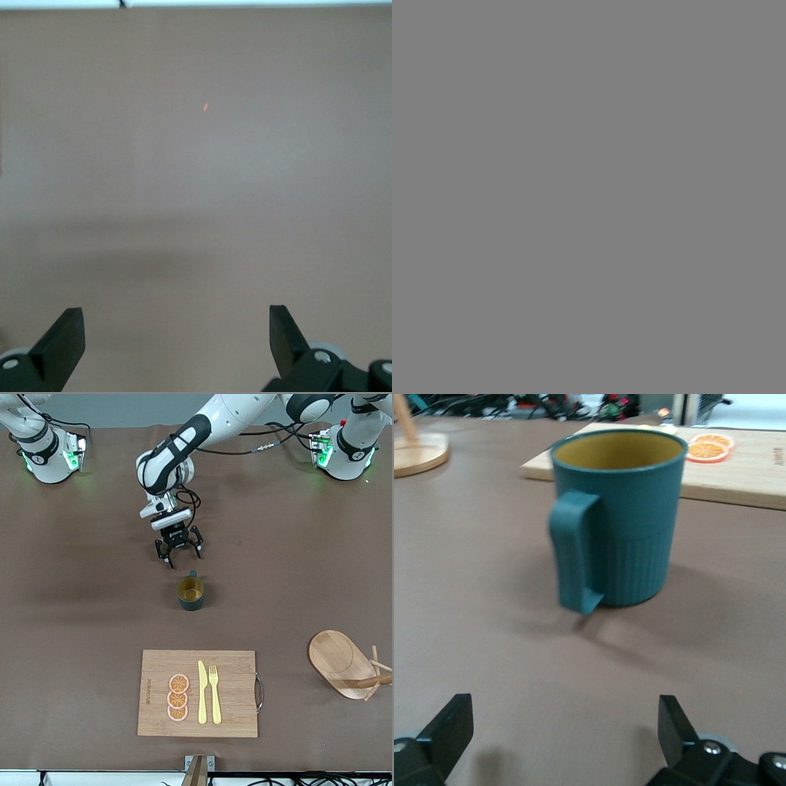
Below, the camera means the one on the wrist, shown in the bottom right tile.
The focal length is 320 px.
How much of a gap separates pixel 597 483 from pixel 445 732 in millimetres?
134

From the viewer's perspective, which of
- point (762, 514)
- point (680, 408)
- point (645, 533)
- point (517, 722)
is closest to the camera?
point (517, 722)

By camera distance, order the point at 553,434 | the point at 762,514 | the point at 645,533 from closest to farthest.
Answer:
1. the point at 645,533
2. the point at 762,514
3. the point at 553,434

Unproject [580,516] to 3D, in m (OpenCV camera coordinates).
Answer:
(-0.005, -0.037, 0.160)

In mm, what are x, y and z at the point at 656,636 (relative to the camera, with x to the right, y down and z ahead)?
(42, 29, 201)

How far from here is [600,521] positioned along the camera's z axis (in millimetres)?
179

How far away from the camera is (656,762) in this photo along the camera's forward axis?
143 mm

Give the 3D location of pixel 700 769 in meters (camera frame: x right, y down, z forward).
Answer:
(0.033, 0.054, 0.094)

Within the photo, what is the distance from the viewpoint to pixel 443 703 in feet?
0.56

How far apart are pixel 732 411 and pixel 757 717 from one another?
634 millimetres

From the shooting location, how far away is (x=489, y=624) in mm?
215

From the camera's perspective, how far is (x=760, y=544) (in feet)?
0.90

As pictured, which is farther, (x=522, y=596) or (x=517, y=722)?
(x=522, y=596)

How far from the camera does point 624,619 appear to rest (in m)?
0.21

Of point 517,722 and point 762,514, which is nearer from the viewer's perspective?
point 517,722

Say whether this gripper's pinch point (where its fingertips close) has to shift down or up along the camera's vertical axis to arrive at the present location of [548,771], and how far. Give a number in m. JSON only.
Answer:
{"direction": "down", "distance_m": 0.018}

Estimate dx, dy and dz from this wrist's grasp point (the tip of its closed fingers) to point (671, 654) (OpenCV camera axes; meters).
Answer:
(0.061, -0.025, 0.026)

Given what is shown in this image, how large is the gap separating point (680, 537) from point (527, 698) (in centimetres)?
19.7

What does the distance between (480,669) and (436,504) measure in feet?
0.89

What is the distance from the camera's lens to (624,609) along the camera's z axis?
0.726ft

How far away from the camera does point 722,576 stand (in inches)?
9.63

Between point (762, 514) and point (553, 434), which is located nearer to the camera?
point (762, 514)

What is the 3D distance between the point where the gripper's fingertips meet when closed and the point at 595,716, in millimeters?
16

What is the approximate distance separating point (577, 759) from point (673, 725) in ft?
0.17

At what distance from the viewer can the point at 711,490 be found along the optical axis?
13.32 inches

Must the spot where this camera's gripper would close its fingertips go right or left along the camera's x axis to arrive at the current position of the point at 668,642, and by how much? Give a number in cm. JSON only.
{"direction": "right", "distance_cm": 6.1}

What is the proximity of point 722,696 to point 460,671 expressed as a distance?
14.8 cm
